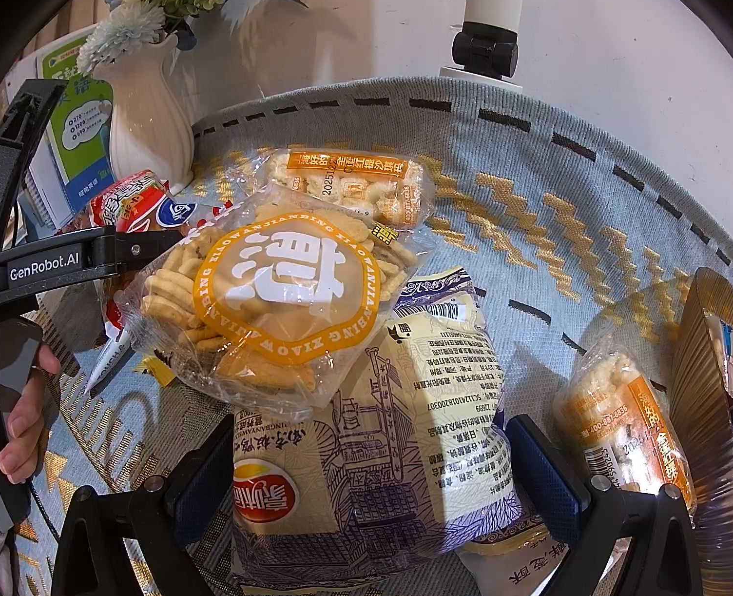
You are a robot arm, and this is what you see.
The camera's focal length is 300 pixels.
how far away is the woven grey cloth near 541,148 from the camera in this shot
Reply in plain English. The woven grey cloth near 541,148 sits 11.9 cm from the camera.
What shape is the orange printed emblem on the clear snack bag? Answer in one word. Circle
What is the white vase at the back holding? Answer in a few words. Flowers
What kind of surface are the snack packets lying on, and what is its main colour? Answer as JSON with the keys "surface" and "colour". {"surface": "patterned cloth", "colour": "grey-blue"}
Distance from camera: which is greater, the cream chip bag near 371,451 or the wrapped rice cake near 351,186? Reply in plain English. Between the wrapped rice cake near 351,186 and the cream chip bag near 371,451, the one that lies farther from the camera is the wrapped rice cake.
